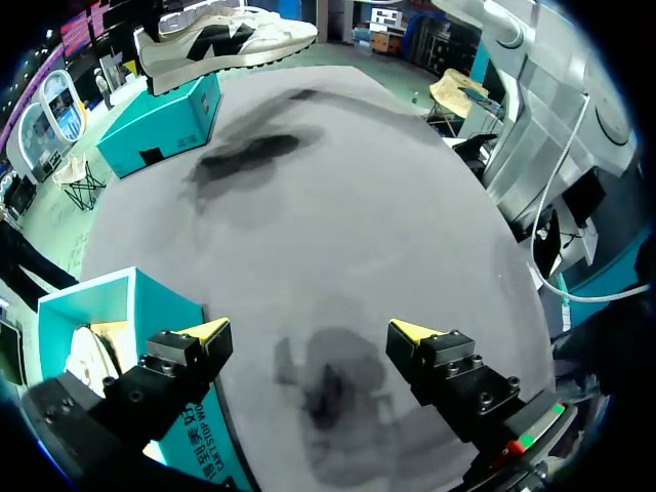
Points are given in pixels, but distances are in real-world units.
Question: How far off is point [317, 156] from point [376, 180]?
Answer: The distance of point [376, 180] from point [317, 156] is about 12.8cm.

Question: depth check: point [275, 101] vs point [226, 412], which is farther
Answer: For point [275, 101] versus point [226, 412], the deeper object is point [275, 101].

Question: Give me the depth of point [317, 156].
Answer: The camera depth at point [317, 156] is 40.8cm.

